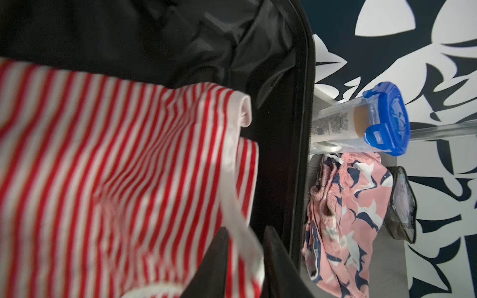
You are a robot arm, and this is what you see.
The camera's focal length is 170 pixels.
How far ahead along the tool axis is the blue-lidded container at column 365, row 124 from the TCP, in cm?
13.9 cm
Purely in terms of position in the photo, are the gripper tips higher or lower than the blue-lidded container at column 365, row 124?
lower
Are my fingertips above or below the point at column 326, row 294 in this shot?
above
